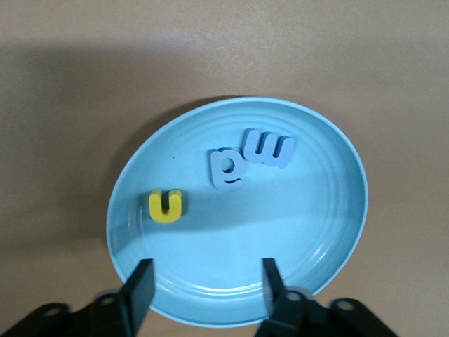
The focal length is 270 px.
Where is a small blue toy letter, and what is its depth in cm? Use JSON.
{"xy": [226, 180], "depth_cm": 20.0}
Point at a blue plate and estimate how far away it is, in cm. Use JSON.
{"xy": [298, 214], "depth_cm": 22.8}
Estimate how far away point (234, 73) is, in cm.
18.4
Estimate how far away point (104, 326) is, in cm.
9.0
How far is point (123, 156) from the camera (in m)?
0.191
